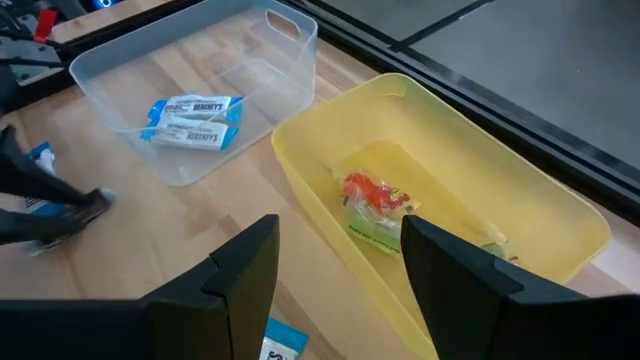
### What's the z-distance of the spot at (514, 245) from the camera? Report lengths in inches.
9 in

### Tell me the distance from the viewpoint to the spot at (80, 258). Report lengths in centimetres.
26 cm

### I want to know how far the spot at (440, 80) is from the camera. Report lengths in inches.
13 in

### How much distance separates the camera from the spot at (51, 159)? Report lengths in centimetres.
32 cm

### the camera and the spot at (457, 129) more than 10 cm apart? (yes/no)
Yes

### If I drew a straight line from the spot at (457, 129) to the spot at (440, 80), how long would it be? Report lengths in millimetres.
112 mm

